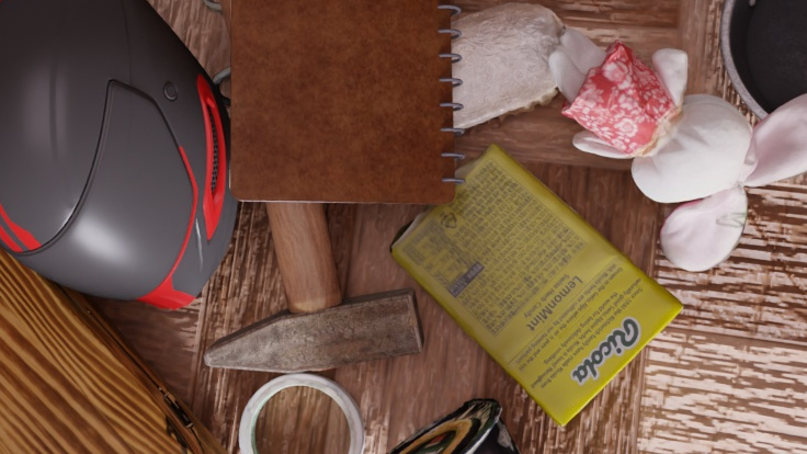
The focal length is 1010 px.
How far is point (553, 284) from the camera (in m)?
0.71
